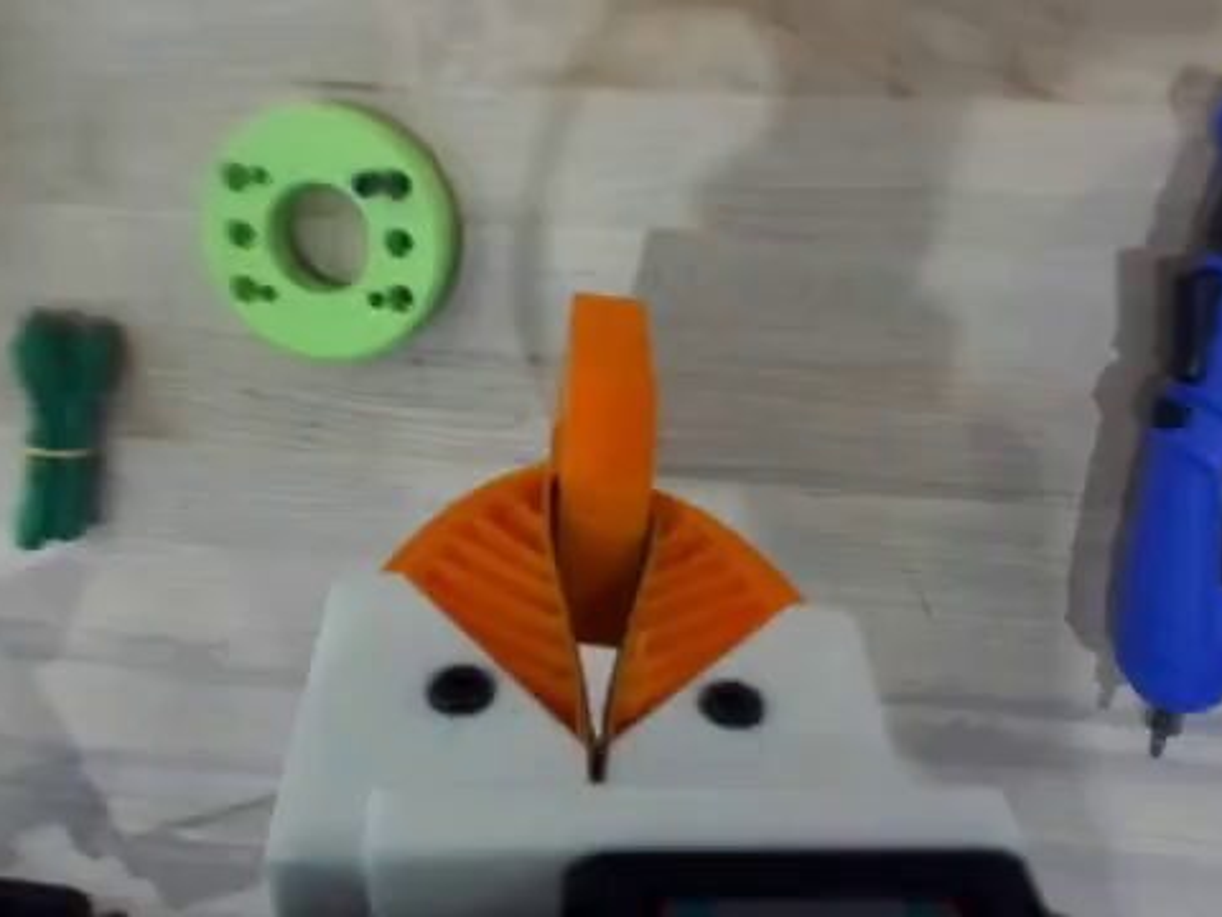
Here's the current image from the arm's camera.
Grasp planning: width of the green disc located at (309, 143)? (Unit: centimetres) 9.1cm
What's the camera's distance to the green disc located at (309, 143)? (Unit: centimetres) 31.4cm
